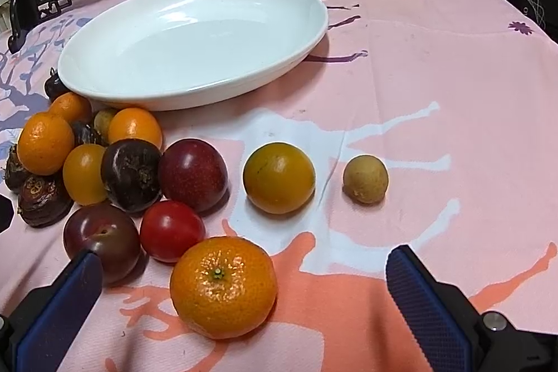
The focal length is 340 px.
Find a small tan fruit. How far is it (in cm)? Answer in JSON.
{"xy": [366, 179], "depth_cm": 16.7}
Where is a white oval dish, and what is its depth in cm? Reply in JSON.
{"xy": [205, 41], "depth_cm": 32.3}
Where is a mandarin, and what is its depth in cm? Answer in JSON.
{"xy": [224, 288], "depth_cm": 12.3}
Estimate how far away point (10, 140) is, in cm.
25.9
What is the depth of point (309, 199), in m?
0.18
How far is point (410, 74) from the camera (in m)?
0.25
